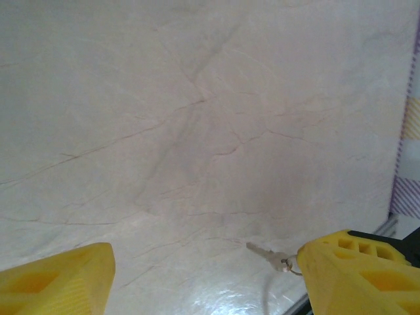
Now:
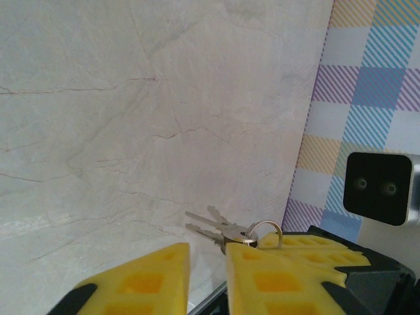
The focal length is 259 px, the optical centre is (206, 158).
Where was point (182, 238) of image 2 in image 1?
[262, 245]
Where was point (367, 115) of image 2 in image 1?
out of view
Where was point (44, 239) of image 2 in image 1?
[128, 269]
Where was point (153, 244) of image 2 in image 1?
[232, 256]
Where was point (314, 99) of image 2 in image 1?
[418, 50]
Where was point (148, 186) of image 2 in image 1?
[216, 204]
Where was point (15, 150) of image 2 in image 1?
[89, 202]
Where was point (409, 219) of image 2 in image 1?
out of view
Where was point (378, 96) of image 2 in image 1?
out of view
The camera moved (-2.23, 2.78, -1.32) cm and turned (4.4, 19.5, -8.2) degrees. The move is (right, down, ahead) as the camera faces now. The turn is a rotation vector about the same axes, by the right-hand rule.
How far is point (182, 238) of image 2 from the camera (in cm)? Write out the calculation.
In image 1: (262, 245)
Lens distortion: small
Without the rotation = (262, 245) rotated by (-4.4, -19.5, 8.2) degrees = (159, 268)
Disparity in y = 268 - 238 = 30 px
Pixels from centre = 268 - 158 = 110 px
Depth = (focal length × move down - pixels from centre × move ahead) / disparity = (259 × 2.78 - 110 × (-1.32)) / 30 = (720.02 - (-145.2)) / 30 = 865.22 / 30 = 28.8 cm
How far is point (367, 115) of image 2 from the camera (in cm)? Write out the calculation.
In image 1: out of view, so can't triangulate
Depth by eye ≈ 59.0 cm
